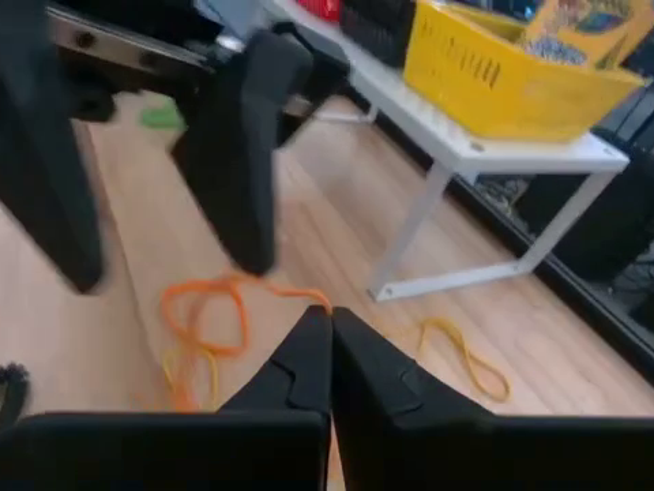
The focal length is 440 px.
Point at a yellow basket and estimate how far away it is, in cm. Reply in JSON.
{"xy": [515, 96], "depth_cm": 27.0}
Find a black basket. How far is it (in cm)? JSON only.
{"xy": [375, 19], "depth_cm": 36.5}
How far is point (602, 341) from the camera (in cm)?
40.2
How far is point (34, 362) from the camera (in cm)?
23.7
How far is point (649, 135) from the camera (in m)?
2.341
